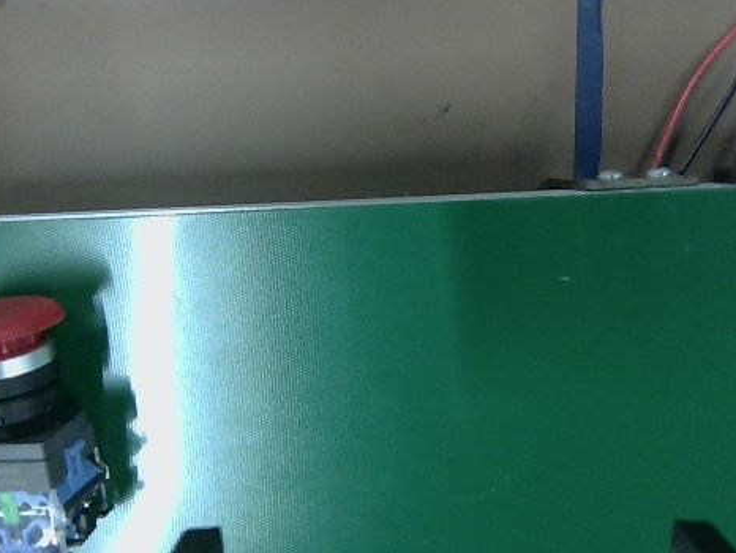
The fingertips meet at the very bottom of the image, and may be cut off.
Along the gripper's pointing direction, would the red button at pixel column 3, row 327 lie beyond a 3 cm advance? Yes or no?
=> yes
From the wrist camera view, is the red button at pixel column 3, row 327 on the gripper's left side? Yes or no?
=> yes
